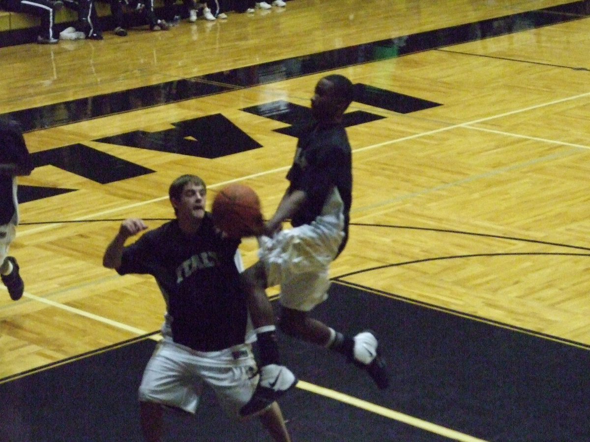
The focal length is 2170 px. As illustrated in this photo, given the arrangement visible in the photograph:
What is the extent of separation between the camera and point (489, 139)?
1997 cm

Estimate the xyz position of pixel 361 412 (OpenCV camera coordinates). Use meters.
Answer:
(0.31, 0.89, 10.11)

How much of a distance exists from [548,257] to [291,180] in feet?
15.9

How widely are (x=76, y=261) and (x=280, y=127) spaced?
674 cm

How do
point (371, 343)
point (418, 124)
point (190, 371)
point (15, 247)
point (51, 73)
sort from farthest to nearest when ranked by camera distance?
1. point (51, 73)
2. point (418, 124)
3. point (15, 247)
4. point (371, 343)
5. point (190, 371)

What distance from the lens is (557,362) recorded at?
36.5 ft

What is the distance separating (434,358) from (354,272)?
8.79ft

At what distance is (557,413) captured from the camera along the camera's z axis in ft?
32.8

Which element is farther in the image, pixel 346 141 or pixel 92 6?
pixel 92 6

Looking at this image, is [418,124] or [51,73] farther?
[51,73]

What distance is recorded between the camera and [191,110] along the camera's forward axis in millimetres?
22285

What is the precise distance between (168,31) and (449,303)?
750 inches

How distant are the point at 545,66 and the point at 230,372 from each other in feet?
58.8

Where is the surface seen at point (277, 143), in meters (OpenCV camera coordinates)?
(-0.17, -0.71, 19.97)

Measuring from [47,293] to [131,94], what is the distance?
10356 mm

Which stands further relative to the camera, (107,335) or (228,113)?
(228,113)

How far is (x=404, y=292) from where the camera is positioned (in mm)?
13151

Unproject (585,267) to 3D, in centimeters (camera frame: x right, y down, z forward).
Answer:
(185, 30, 1383)

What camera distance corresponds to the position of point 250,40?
1167 inches

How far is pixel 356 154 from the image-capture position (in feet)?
62.9

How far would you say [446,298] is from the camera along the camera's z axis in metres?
12.9

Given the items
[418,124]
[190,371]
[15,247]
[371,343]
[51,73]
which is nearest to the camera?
[190,371]

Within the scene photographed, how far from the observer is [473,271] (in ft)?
45.3
